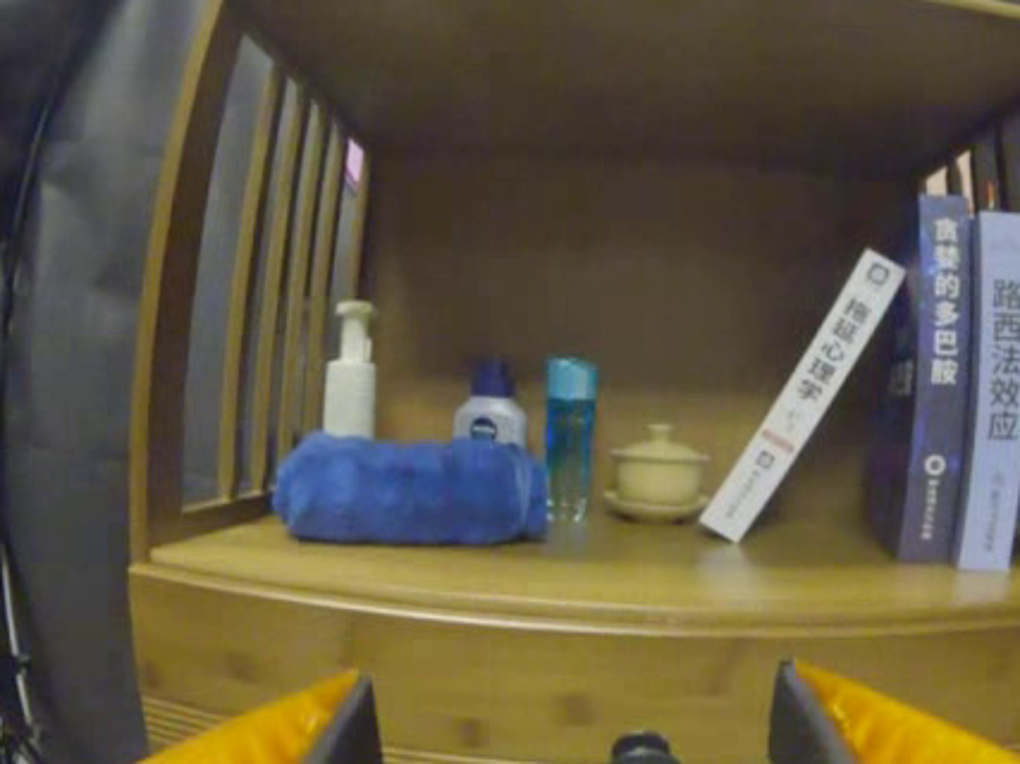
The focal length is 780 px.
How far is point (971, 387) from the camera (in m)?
0.450
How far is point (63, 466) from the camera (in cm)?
66.5
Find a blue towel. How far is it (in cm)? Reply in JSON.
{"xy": [359, 493], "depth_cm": 44.4}
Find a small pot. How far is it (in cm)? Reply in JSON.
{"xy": [655, 469], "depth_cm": 60.3}
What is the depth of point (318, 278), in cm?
60.7
